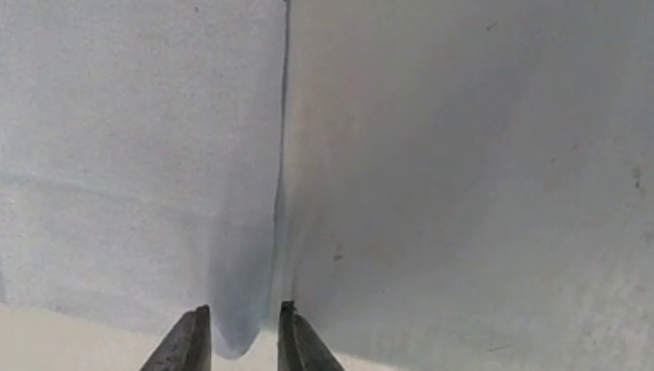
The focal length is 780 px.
The distance from the camera to the spot at (x=362, y=74) is 13.2 cm.
The distance from the camera to the spot at (x=375, y=60) is 13.1 cm.
The distance from the camera to the spot at (x=264, y=140) is 14.1 cm.
The distance from the camera to the spot at (x=214, y=221) is 14.9 cm.
The distance from the camera to the spot at (x=74, y=33) is 14.2 cm.
The distance from the camera to the spot at (x=99, y=330) is 16.7 cm.
Looking through the camera, the spot at (x=264, y=223) is about 14.6 cm away.
